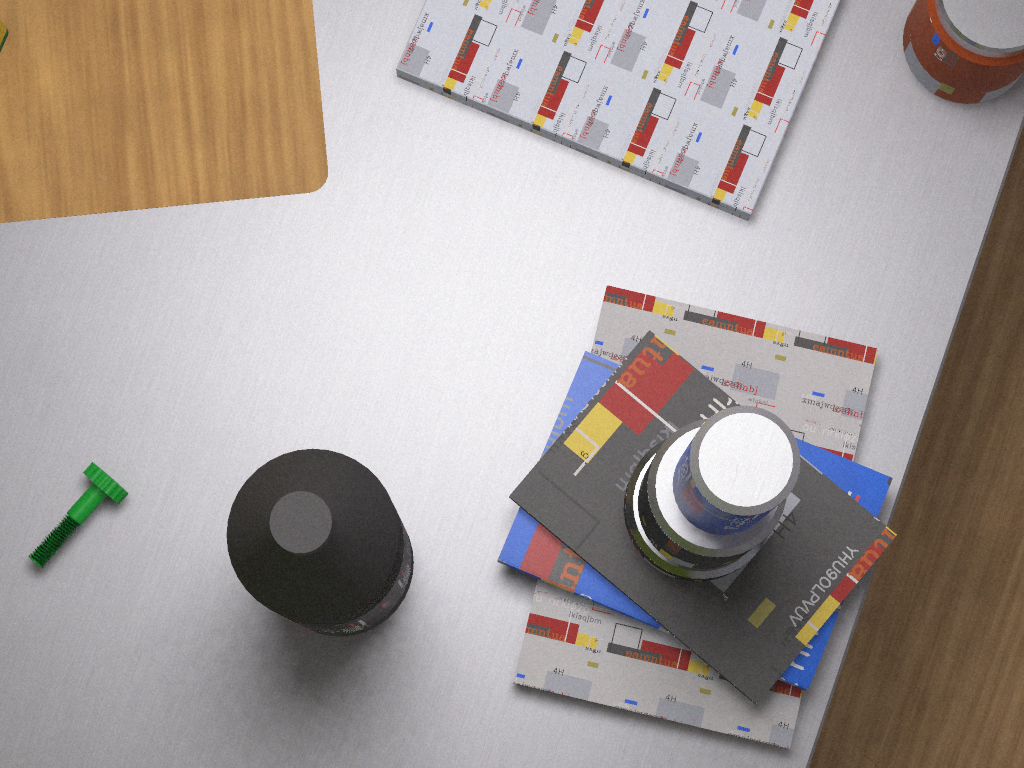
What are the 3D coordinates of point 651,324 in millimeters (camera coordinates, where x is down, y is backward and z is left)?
(-36, -1563, -84)

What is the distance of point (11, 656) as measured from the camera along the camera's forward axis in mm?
1555

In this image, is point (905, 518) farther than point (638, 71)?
Yes

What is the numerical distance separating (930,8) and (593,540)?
1.197 feet

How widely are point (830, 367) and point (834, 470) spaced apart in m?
0.07

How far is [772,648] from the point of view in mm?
1508

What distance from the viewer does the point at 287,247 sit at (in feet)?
5.21

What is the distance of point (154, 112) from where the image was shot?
5.244 ft

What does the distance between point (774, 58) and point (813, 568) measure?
313 mm

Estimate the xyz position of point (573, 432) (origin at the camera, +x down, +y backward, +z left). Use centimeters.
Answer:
(2.8, -152.4, -3.6)

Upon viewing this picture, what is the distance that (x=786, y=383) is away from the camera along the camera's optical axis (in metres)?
1.56

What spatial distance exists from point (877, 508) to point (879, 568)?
677 mm

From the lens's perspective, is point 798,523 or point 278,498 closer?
point 278,498

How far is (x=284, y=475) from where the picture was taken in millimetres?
1311

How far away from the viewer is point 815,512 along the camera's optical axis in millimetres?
1518

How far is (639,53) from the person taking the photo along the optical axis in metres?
1.58

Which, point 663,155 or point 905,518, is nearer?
point 663,155

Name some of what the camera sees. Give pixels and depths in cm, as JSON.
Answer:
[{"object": "bolt", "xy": [79, 512], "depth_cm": 154.6}, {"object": "bottle", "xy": [320, 542], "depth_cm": 125.3}]
